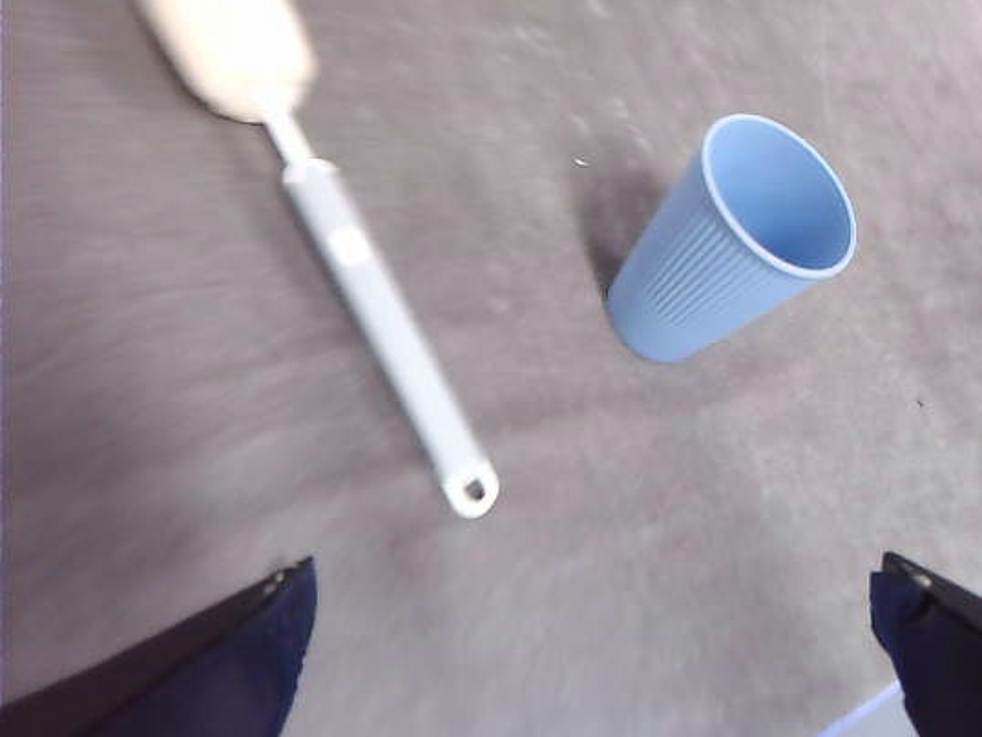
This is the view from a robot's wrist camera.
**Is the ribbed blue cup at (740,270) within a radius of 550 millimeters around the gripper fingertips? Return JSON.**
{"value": true}

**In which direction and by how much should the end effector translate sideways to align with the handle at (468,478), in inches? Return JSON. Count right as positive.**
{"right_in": -2.1}

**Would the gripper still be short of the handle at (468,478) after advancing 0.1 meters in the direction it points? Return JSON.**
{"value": true}

